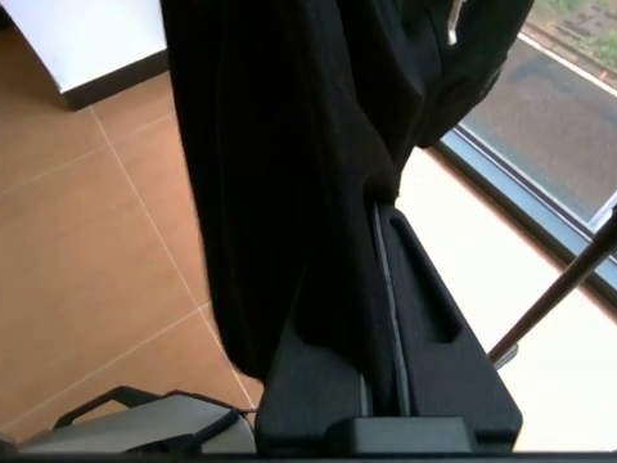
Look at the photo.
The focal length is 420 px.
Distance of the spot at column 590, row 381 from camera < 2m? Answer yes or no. Yes.
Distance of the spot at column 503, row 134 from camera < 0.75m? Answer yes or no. No.
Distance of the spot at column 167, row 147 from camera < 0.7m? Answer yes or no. No.
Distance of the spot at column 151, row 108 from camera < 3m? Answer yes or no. Yes.
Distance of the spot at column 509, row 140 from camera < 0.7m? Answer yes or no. No.
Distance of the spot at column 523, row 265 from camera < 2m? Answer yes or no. Yes.
